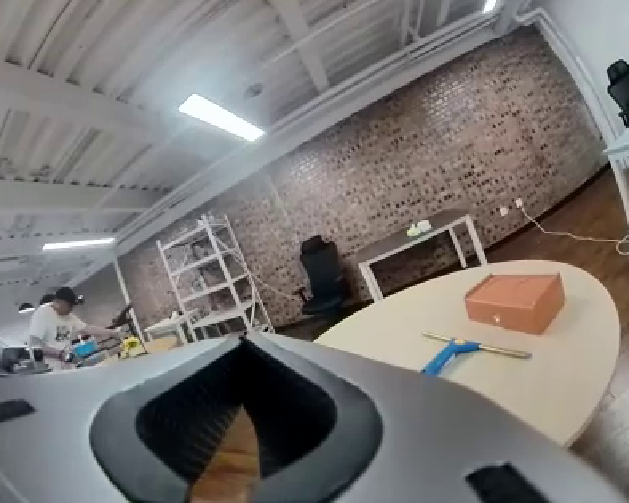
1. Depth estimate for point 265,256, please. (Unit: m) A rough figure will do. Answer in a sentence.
Point 265,256 has a depth from the camera of 3.65 m.
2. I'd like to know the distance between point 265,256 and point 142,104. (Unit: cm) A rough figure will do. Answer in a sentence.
As the crow flies, point 265,256 to point 142,104 is 265 cm.
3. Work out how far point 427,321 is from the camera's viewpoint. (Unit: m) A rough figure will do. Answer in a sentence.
The range from the camera to point 427,321 is 0.89 m.
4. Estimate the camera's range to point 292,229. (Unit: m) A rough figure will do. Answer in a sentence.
Point 292,229 lies at roughly 3.48 m from the camera.
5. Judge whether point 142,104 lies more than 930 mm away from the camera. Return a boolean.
True
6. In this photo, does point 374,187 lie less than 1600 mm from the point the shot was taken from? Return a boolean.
False
